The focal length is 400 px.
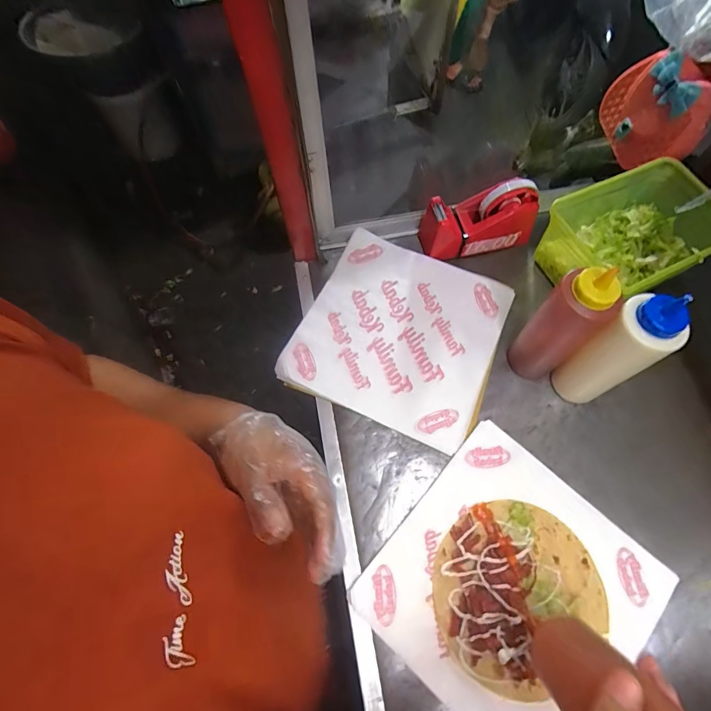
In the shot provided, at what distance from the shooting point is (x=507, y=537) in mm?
440

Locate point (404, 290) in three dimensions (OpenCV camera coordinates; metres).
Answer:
(0.072, -0.096, 0.579)

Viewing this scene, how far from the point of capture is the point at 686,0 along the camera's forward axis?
334mm

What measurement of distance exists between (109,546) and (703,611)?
1.842ft

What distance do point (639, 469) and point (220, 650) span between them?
48.6 cm

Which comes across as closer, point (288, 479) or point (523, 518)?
point (288, 479)

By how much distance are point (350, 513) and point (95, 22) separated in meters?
2.027

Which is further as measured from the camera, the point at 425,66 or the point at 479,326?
the point at 425,66

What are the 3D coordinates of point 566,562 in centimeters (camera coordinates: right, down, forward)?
(23.0, 22.4, 43.6)

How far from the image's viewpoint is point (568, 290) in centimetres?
37.6

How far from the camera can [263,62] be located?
0.576m

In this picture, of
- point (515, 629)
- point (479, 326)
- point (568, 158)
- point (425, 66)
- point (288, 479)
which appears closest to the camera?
point (288, 479)

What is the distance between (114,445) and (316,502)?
0.517 ft

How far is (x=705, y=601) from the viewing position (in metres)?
0.421

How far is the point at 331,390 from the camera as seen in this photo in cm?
51.9

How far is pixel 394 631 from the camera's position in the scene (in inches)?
16.82

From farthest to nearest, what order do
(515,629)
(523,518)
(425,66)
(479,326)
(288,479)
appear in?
(425,66) > (479,326) > (523,518) > (515,629) > (288,479)

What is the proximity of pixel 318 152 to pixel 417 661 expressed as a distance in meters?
0.554

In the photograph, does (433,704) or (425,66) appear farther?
(425,66)

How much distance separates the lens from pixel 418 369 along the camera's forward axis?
1.744 ft

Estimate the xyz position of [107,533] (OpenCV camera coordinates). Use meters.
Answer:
(-0.133, 0.096, 0.229)

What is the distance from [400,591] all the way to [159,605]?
0.274 meters

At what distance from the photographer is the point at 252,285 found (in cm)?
187.3
